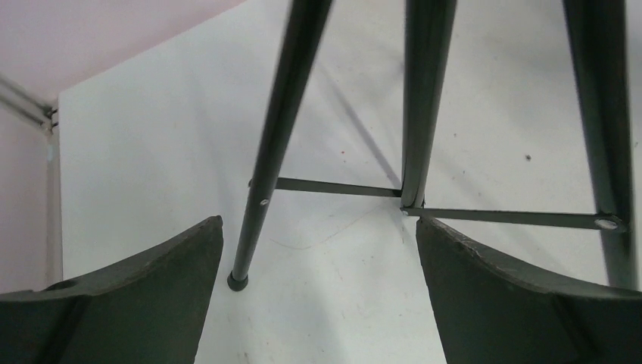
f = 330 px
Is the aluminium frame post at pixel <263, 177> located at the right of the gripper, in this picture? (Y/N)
N
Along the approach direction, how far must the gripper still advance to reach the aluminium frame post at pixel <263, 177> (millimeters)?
26
